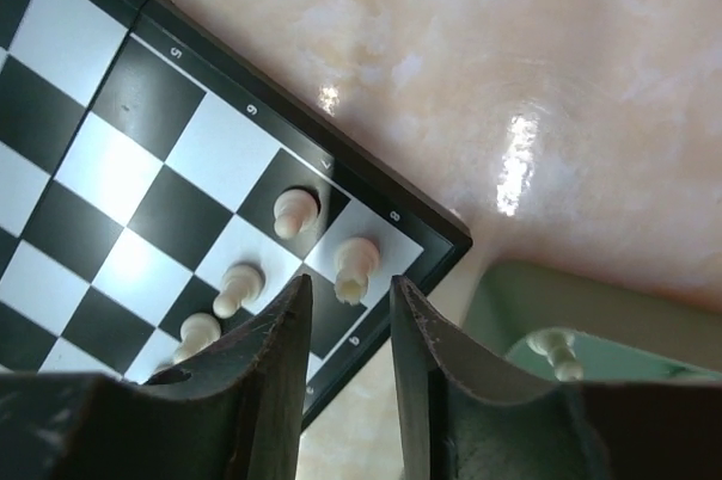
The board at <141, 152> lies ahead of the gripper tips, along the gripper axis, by 4.9 centimeters.
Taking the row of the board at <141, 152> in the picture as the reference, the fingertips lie below it.
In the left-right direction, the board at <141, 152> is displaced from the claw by 7.7 centimeters to the left.
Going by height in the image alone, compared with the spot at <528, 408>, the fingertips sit higher.
